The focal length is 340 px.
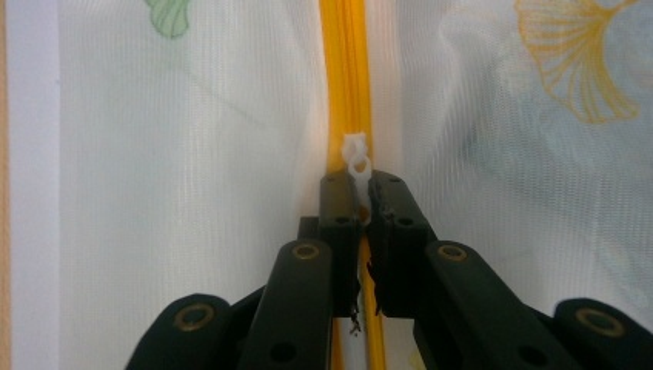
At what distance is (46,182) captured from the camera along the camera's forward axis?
0.112m

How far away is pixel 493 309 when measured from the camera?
5.5 centimetres

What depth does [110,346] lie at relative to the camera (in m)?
0.118

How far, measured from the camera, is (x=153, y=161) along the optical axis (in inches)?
4.58

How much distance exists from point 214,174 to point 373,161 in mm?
56

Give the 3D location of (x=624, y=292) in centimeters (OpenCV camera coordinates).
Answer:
(11.4, 4.1, 12.7)

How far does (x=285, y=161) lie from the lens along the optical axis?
0.106 m

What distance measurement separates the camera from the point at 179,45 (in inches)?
4.49

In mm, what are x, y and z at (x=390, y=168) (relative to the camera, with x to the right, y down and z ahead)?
(21, -5, 109)

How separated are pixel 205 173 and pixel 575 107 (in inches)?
5.49

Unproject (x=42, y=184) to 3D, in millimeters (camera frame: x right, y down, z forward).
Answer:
(-95, 0, 112)

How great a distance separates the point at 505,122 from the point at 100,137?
14.4 cm

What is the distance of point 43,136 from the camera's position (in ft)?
0.364

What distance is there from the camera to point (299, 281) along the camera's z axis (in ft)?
0.201

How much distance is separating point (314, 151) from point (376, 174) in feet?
0.072

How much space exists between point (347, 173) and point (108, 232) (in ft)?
0.281

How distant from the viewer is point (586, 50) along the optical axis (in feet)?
0.410
